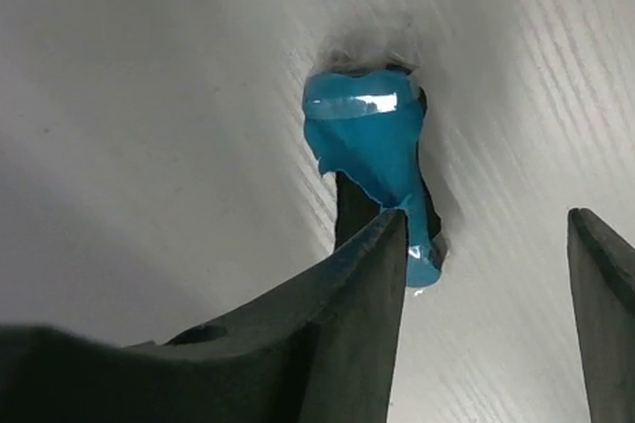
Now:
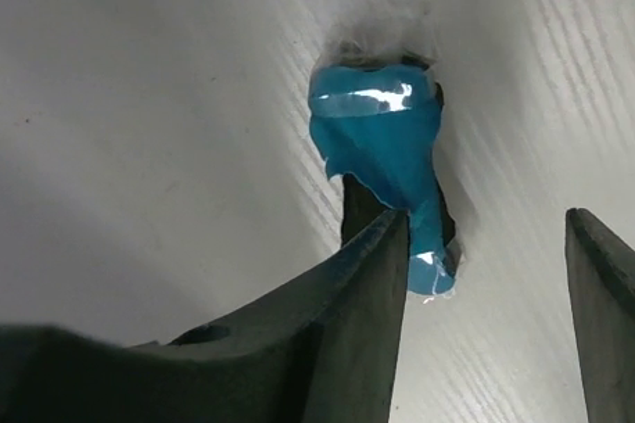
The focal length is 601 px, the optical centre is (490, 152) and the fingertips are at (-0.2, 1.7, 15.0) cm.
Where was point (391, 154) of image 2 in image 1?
[379, 153]
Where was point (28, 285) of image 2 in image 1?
[40, 287]
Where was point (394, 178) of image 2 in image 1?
[382, 175]
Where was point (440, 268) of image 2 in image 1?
[426, 262]
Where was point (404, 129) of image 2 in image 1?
[390, 130]
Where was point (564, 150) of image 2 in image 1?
[542, 149]
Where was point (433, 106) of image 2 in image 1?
[416, 108]
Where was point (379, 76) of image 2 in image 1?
[366, 81]
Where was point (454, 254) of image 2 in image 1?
[439, 249]
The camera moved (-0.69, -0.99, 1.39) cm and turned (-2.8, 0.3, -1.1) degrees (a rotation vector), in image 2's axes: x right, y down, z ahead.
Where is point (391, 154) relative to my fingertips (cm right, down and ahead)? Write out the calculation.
In image 1: (379, 153)
Lens distortion: small
With the camera's turn undone = (379, 153) rotated by (2.8, -0.3, 1.1) degrees = (376, 121)
Disparity in y = 121 − 154 = -33 px
Pixels from centre = 121 − 152 = -31 px
Depth = (focal length × move down − pixels from centre × move ahead) ÷ disparity = (601 × (-0.99) − (-31) × 1.39) ÷ (-33) = (-594.99 − (-43.09)) ÷ (-33) = -551.9 ÷ (-33) = 16.7 cm
Right of the camera = (x − centre x) × depth ÷ focal length = (391 − 490) × 16.7 ÷ 601 = -2.8 cm
Down from the camera = (y − centre y) × depth ÷ focal length = (154 − 152) × 16.7 ÷ 601 = 0.1 cm
Offset = (right, down, depth) − fingertips = (-2.8, 0.1, 16.7) − (-0.2, 1.7, 15.0) = (-2.6, -1.6, 1.7) cm
Would the fingertips close on that exact spot? no
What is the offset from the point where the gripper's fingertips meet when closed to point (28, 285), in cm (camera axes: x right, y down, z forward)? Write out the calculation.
In image 1: (40, 287)
Lens distortion: small
With the camera's turn undone = (40, 287) rotated by (2.8, -0.3, 1.1) degrees = (37, 248)
Disparity in y = 248 − 285 = -37 px
Pixels from centre = 248 − 152 = 96 px
Depth = (focal length × move down − pixels from centre × move ahead) ÷ disparity = (601 × (-0.99) − 96 × 1.39) ÷ (-37) = (-594.99 − 133.44) ÷ (-37) = -728.43 ÷ (-37) = 19.7 cm
Right of the camera ≈ -15.3 cm
Down from the camera ≈ 4.4 cm
Offset = (right, down, depth) − fingertips = (-15.3, 4.4, 19.7) − (-0.2, 1.7, 15.0) = (-15.1, 2.7, 4.7) cm
Would the fingertips close on that exact spot? no
